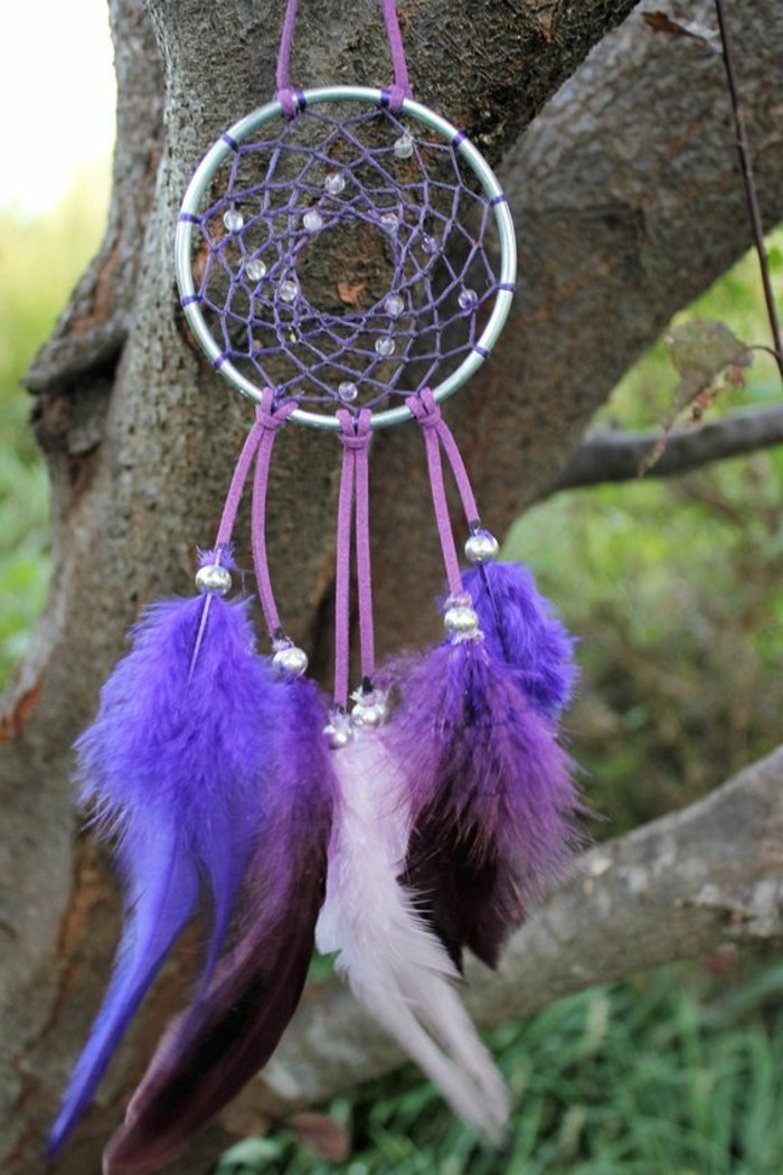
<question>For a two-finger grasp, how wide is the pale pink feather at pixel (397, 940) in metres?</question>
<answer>0.025 meters</answer>
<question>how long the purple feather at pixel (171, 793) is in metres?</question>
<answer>0.148 meters</answer>
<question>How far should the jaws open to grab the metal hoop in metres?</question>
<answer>0.090 meters</answer>
